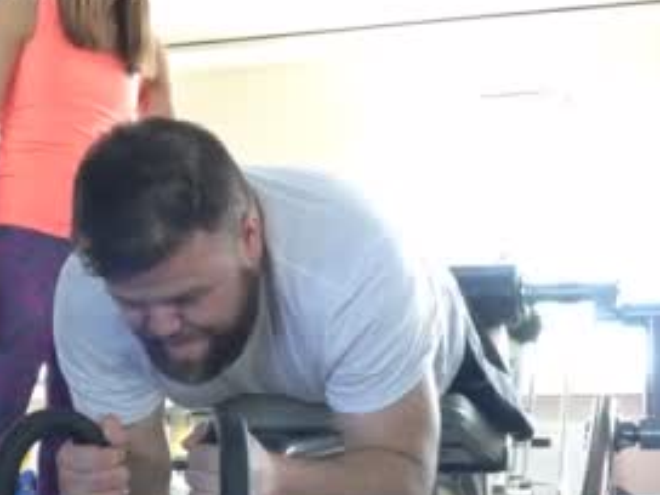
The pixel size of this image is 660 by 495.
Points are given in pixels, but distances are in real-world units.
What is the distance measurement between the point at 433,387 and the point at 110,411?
0.30m

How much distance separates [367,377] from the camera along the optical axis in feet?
3.30

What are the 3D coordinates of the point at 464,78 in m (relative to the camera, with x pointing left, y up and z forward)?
(-0.60, 0.76, 5.58)

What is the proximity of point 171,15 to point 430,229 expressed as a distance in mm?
1458

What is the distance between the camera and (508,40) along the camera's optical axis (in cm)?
549

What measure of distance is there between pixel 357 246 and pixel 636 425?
2.85ft

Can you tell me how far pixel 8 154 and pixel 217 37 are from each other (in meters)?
4.12

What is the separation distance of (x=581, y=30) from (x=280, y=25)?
1316mm

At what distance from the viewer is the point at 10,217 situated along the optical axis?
1520 mm

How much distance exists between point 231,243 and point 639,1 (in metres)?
4.56

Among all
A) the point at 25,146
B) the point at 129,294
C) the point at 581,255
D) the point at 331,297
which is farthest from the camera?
the point at 581,255

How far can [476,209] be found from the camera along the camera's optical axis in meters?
5.36

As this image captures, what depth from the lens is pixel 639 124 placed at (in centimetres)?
526

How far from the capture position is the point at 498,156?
5.44 metres

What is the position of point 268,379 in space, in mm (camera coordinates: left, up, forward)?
(55, -118, 1101)

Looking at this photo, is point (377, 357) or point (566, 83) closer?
point (377, 357)

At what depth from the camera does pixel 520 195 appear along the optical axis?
533 centimetres

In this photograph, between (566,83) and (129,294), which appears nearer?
(129,294)

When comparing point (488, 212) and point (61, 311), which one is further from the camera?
point (488, 212)

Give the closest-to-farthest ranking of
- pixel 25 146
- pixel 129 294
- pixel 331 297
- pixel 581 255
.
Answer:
pixel 129 294 → pixel 331 297 → pixel 25 146 → pixel 581 255

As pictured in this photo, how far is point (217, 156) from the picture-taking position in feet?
3.15

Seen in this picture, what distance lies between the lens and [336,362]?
41.1 inches

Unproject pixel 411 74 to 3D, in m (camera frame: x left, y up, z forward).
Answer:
(-0.37, 0.79, 5.66)
